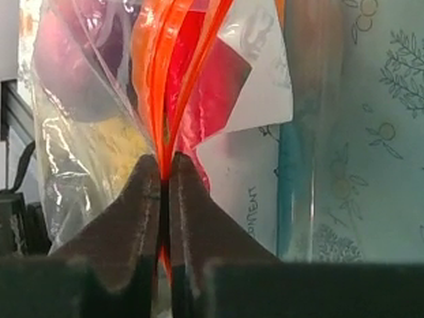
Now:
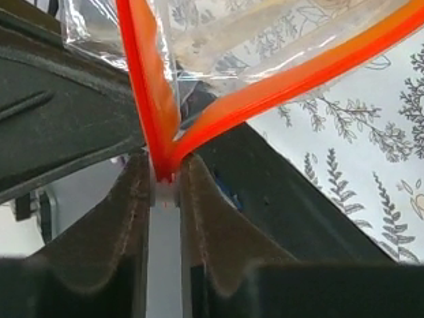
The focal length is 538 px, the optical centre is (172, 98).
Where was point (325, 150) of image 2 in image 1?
hidden
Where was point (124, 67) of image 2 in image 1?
hidden
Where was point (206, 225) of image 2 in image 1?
on the gripper
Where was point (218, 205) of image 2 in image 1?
on the gripper
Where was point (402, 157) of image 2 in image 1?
out of view
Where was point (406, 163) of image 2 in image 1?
out of view
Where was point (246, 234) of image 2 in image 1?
on the gripper
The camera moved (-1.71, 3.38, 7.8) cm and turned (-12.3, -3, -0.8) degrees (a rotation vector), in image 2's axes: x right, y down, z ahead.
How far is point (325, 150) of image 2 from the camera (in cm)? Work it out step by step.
Match in image 1: hidden, so can't triangulate
Depth by eye ≈ 28.6 cm
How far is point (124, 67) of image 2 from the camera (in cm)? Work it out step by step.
Match in image 1: hidden, so can't triangulate
Depth by eye ≈ 15.1 cm
